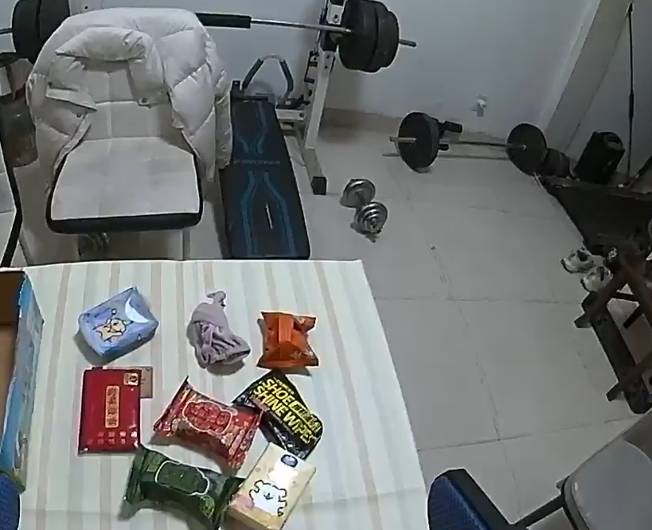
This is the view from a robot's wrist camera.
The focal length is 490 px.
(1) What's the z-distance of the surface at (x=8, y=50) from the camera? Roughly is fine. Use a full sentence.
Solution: The surface at (x=8, y=50) lies at roughly 169 cm from the camera.
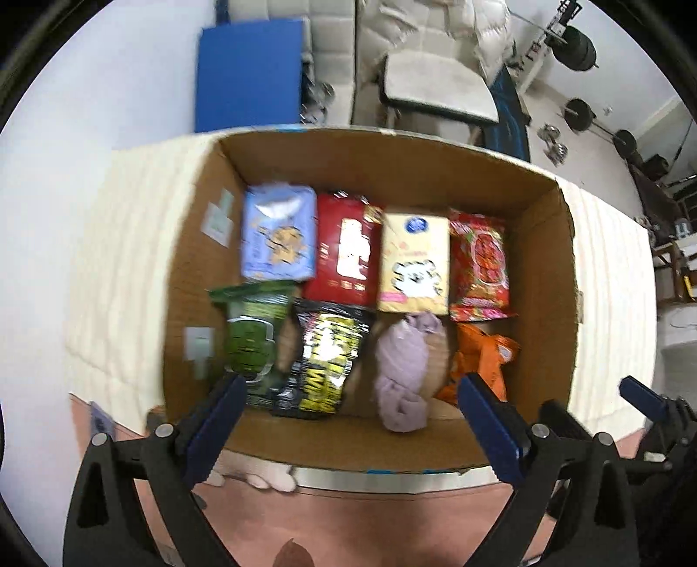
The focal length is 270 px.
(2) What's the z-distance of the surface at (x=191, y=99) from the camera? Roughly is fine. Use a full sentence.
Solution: The surface at (x=191, y=99) lies at roughly 48 cm from the camera.
